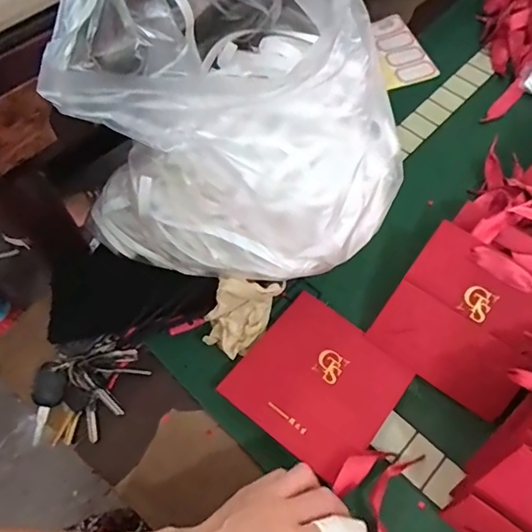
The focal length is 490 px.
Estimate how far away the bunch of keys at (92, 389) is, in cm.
48.1
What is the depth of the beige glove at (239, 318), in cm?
48.3
